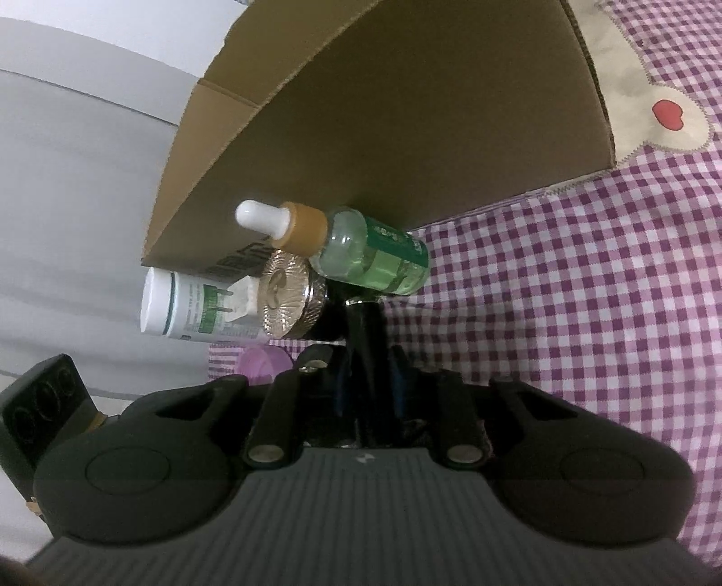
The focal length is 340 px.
**Question:** Give me the depth of the point at column 279, row 105.
**Answer:** 8.4 cm

**Question:** please estimate depth for the pink lid
**Answer:** 26.3 cm

**Question:** Identify the one closer to the camera: the point at column 468, row 343 or the point at column 397, row 48.
**Answer:** the point at column 397, row 48

**Question:** Point to a purple checked cloth, then give the depth in centimetres.
**Answer:** column 563, row 293, 12.6 cm

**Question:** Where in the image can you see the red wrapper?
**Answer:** I can't answer that: there isn't a red wrapper in the photo.

**Question:** Tell me how far into the scene the gold-lidded jar sits, measured from the camera.
**Answer:** 19.3 cm

